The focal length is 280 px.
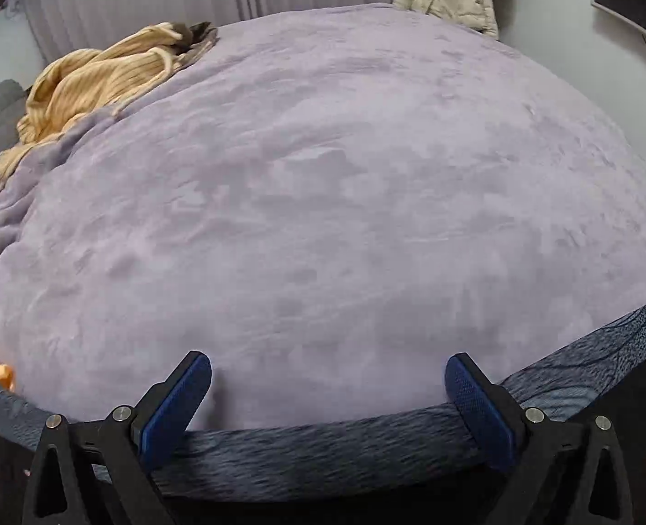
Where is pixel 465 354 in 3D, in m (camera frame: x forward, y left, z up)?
(0.097, -0.056, -0.036)

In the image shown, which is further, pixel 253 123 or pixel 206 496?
pixel 253 123

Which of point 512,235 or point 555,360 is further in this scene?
point 512,235

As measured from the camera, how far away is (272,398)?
108 millimetres

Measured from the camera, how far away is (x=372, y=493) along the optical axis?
0.249 feet

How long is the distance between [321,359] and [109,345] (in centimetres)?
13.2

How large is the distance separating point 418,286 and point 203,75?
48.7 cm

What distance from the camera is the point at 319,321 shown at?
12.5 cm

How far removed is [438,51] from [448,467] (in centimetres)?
53.3

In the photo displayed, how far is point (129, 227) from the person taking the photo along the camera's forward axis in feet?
0.61

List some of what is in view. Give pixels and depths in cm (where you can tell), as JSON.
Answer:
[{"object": "crumpled tan ribbed garment", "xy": [96, 85]}, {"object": "lilac plush blanket", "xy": [324, 190], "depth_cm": 17.0}]

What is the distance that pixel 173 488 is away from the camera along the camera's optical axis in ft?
0.25

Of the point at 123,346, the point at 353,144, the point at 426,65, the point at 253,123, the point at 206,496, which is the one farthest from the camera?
the point at 426,65

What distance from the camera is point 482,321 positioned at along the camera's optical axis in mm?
113

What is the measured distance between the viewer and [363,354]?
11.4 cm

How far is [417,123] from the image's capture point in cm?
20.3

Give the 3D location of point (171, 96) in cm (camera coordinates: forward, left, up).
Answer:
(33.2, 23.2, 25.8)

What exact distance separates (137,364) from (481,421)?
16.2 cm
